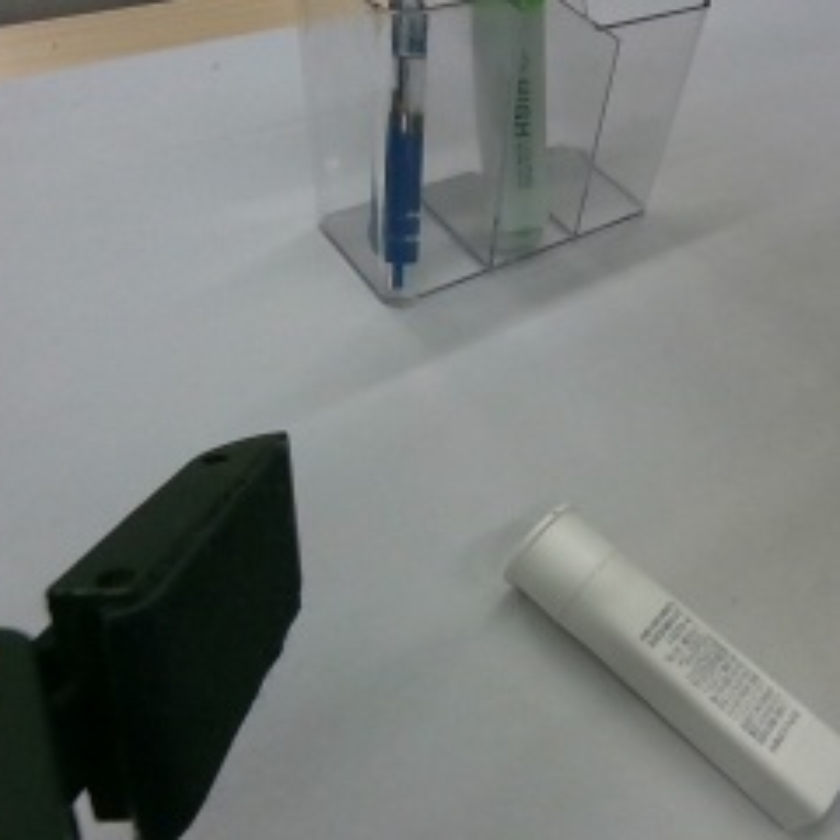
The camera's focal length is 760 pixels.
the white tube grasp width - 23mm.
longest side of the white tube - 88mm.
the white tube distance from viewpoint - 173mm.
